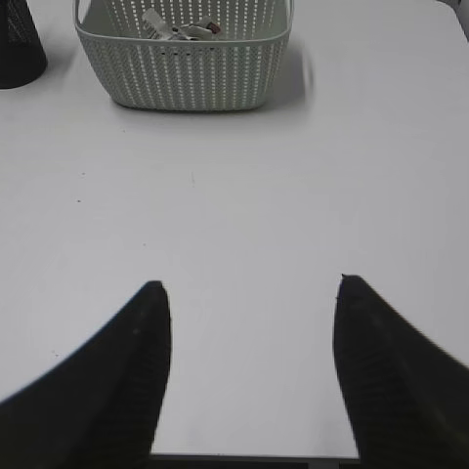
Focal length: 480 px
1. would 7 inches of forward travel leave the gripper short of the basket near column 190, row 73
Yes
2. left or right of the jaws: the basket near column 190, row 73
left
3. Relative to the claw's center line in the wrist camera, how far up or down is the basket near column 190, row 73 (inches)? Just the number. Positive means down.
-0.3
